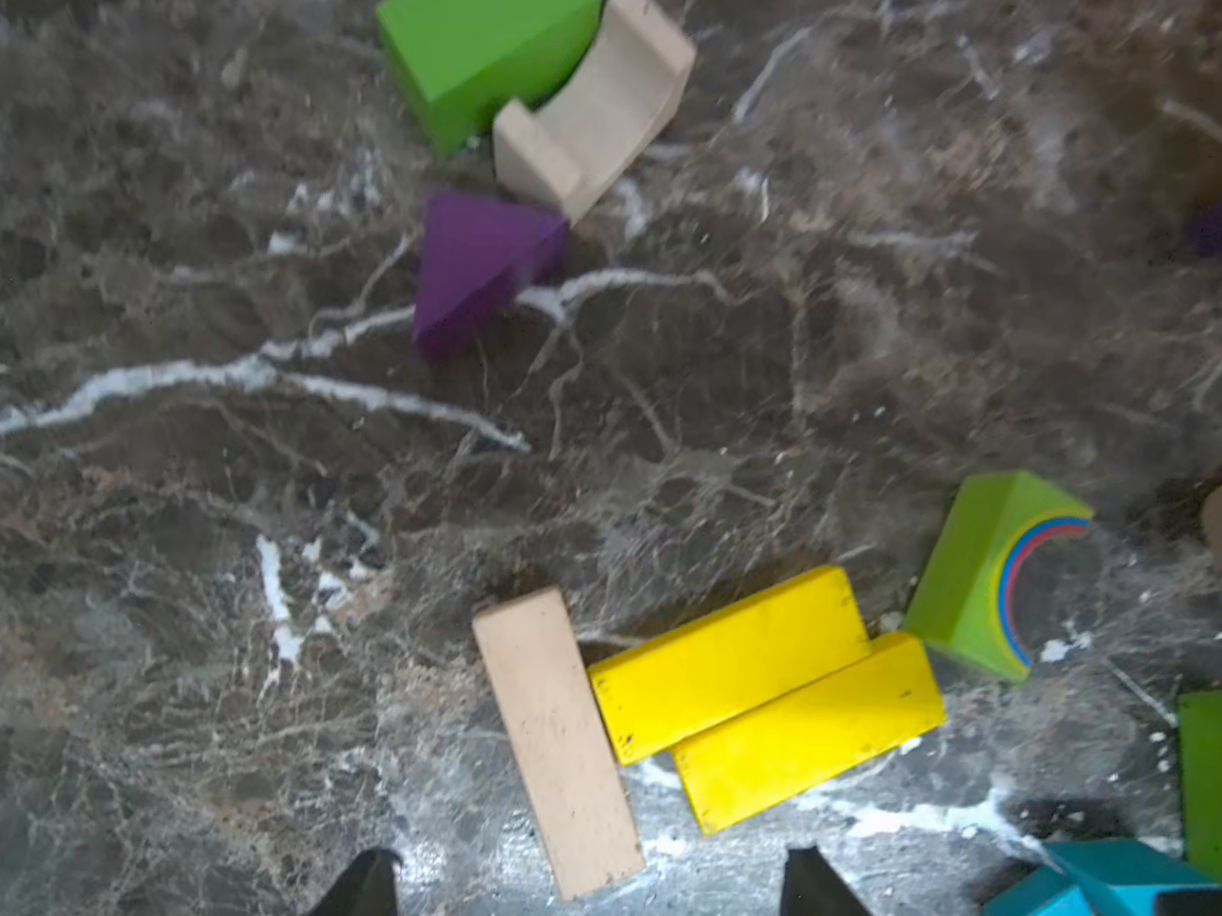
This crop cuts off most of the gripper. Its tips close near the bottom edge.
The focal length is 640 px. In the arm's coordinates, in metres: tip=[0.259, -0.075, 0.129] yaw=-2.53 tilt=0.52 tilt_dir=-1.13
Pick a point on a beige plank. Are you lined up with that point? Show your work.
Beige plank: at (557, 741)
Spot straight below the gripper: (554, 711)
Gap right in the image ≈ 0.001 m
Gap up in the image ≈ -0.009 m
Image right, in the arm's axes = (cos(yaw), sin(yaw)) = (cos(-2.53), sin(-2.53)) = (-0.819, -0.574)
Image up, in the arm's axes = (-sin(yaw), cos(yaw)) = (0.574, -0.819)
Move = gap right · image right + gap up · image up = 0.001 · (-0.819, -0.574) + (-0.009) · (0.574, -0.819) = (-0.006, 0.007) m
Target = tip + move = (0.259, -0.075) + (-0.006, 0.007) = (0.253, -0.068) m
Distance to move = √((-0.006)² + 0.007²) = 0.009 m
Lined up (within 0.02 m)? 0.009 < 0.02, so yes
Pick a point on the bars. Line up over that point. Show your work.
Bars: at (727, 663)
Spot straight below the gripper: (554, 711)
Gap right in the image ≈ 0.055 m
Gap up in the image ≈ 0.013 m
Image right, in the arm's axes = (cos(yaw), sin(yaw)) = (cos(-2.53), sin(-2.53)) = (-0.819, -0.574)
Image up, in the arm's axes = (-sin(yaw), cos(yaw)) = (0.574, -0.819)
Move = gap right · image right + gap up · image up = 0.055 · (-0.819, -0.574) + 0.013 · (0.574, -0.819) = (-0.038, -0.042) m
Target = tip + move = (0.259, -0.075) + (-0.038, -0.042) = (0.221, -0.117) m
Distance to move = √((-0.038)² + (-0.042)²) = 0.057 m
Lined up before the move (within 0.02 m)? 0.057 ≥ 0.02, so no
